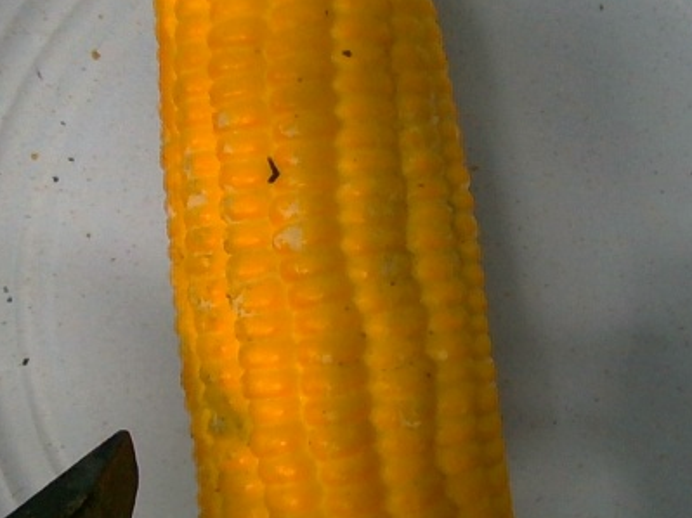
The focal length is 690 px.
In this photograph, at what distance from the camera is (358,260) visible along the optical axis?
89 mm

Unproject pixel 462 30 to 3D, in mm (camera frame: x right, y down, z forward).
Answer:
(22, -44, 134)

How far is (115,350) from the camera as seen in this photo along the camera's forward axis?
13.7 centimetres

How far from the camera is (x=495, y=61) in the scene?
13.4 centimetres

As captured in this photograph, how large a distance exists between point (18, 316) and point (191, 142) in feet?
0.221

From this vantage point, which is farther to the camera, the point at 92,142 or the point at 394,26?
the point at 92,142

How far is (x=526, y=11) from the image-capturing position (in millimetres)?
134

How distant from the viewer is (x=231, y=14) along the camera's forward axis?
0.302 ft

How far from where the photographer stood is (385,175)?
0.091 metres

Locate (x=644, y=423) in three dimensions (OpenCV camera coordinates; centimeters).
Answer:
(5.8, 3.2, 13.2)

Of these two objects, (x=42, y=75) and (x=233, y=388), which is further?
(x=42, y=75)

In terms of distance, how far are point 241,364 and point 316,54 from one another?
41 mm

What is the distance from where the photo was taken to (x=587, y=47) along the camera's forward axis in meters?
0.133

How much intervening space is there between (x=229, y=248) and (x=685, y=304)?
0.092 m

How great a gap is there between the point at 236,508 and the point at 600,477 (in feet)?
0.253

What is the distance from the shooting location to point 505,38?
0.134m

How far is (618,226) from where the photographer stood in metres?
0.133

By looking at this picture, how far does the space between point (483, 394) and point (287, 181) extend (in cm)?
4.0

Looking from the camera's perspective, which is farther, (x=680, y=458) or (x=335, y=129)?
(x=680, y=458)

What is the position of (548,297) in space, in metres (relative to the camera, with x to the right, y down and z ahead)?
(0.039, 0.007, 0.133)
